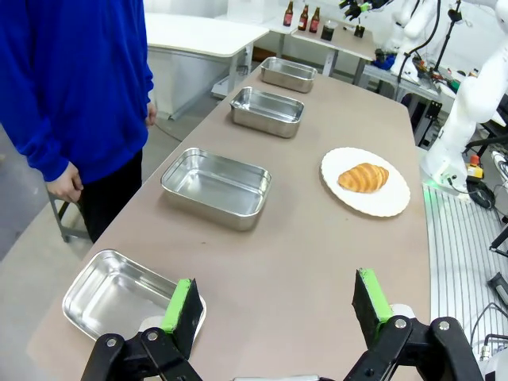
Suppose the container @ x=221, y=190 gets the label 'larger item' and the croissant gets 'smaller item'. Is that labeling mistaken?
no
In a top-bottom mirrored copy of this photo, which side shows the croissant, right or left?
right
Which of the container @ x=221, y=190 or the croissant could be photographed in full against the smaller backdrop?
the croissant
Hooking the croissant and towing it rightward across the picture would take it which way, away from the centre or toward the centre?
away from the centre
